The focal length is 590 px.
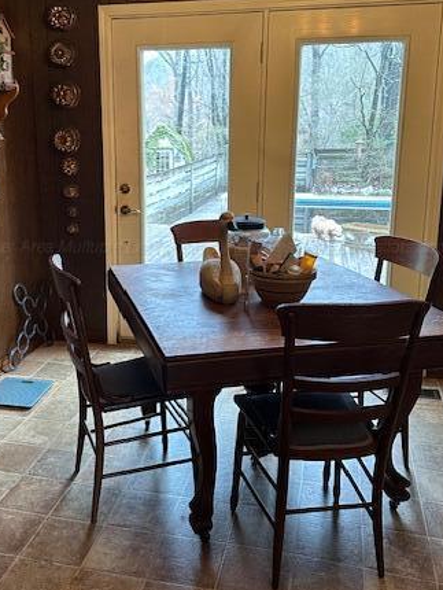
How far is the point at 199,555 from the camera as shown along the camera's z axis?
2.09 metres

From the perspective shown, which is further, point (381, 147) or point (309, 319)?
point (381, 147)

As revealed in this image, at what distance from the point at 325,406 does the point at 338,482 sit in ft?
1.20

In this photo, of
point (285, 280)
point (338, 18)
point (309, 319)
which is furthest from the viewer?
point (338, 18)

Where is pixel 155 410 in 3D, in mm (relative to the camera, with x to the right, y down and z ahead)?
(-302, 523, 2712)

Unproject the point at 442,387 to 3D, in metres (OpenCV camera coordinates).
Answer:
(1.25, 0.52, 3.50)

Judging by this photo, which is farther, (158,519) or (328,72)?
(328,72)

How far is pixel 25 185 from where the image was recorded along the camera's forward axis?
3.55 meters

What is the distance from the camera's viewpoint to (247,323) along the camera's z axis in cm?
201

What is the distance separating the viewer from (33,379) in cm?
340

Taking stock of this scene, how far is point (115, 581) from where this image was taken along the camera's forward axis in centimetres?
196

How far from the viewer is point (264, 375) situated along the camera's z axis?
1.82 m

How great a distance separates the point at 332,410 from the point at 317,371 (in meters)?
0.17

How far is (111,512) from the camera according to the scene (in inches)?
90.0

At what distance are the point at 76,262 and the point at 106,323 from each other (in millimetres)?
454

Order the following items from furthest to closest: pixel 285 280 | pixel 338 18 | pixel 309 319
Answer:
pixel 338 18
pixel 285 280
pixel 309 319

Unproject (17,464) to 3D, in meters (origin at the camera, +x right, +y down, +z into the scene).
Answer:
(-0.89, 0.73, 2.57)

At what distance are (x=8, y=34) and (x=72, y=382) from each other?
1.95 meters

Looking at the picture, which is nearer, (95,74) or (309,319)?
(309,319)

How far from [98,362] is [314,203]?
1642 mm

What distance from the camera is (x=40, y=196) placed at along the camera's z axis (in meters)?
3.71

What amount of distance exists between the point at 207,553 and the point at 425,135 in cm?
243

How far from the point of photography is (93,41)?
341cm
